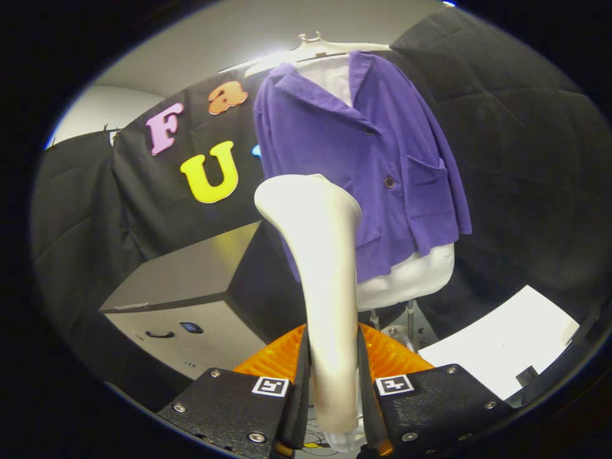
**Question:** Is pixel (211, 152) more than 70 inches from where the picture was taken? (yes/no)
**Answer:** No.

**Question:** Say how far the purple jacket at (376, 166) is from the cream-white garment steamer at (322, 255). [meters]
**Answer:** 0.261

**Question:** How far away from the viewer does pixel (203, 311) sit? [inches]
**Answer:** 11.4

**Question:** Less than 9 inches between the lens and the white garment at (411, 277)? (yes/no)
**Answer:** No.

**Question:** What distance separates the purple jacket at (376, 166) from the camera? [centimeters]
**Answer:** 31.9

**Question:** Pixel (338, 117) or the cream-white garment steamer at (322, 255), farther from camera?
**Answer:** pixel (338, 117)

